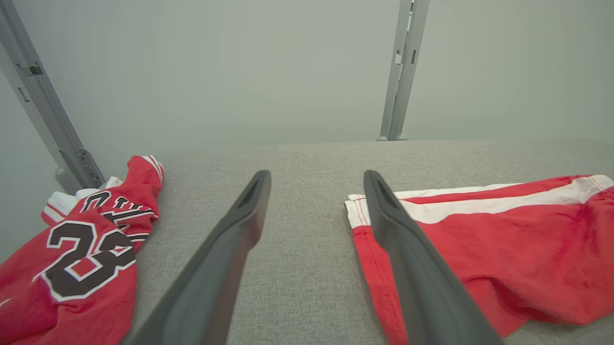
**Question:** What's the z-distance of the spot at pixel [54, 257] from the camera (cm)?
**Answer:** 18.9 cm.

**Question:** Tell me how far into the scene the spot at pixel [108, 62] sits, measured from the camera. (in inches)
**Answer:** 24.0 in.

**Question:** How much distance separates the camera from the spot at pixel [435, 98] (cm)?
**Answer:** 71.4 cm.

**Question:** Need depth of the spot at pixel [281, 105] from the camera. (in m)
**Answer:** 0.700 m.

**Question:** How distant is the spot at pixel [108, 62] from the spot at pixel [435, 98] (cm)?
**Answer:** 94.2 cm.

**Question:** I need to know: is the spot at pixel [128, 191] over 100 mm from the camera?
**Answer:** Yes.

